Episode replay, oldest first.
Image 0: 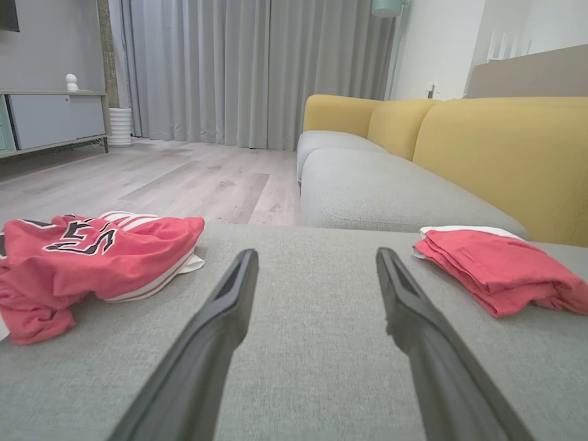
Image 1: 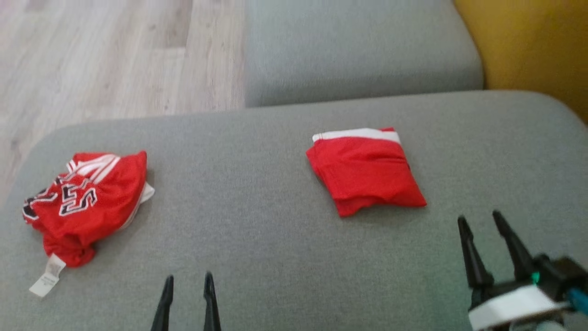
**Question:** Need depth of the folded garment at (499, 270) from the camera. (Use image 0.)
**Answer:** ~0.30 m.

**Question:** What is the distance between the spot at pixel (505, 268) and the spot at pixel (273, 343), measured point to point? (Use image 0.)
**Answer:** ~0.25 m.

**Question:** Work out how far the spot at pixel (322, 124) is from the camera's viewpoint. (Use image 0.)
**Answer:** ~2.84 m.

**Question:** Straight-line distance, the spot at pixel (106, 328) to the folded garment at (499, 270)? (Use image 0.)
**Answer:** ~0.38 m.

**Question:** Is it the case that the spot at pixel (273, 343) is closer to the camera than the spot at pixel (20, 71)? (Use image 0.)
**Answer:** Yep.

